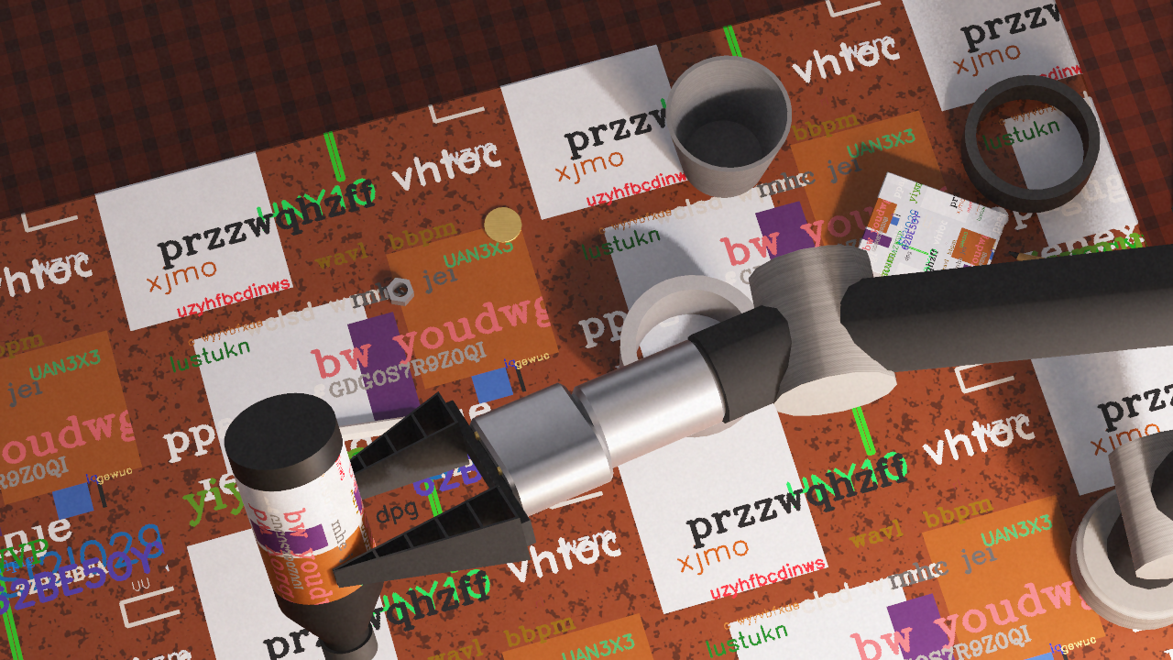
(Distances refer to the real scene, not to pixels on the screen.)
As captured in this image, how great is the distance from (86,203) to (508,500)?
584 mm

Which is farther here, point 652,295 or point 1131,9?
point 1131,9

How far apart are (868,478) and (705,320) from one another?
0.500 feet

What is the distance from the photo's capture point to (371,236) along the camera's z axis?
2154 mm

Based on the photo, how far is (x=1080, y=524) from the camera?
81.02 inches

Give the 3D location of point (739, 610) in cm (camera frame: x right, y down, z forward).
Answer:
(9.9, 18.1, 207.0)

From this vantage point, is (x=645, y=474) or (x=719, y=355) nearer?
(x=719, y=355)

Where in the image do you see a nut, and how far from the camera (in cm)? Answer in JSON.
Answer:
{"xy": [397, 284], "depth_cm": 213.7}

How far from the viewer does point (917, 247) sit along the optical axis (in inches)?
83.68

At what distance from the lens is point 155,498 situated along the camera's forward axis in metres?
2.092

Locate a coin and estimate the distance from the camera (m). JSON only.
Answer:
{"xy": [502, 225], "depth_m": 2.155}

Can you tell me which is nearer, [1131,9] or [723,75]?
[723,75]

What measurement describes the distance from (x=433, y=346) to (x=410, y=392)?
0.036 m

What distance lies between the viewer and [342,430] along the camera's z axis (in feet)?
6.884

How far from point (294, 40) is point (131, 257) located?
842 mm

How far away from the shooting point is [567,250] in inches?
84.71

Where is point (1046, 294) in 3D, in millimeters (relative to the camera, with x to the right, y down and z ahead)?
(242, -19, 1684)

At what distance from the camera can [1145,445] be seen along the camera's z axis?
6.342 feet

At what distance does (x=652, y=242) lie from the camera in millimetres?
2154
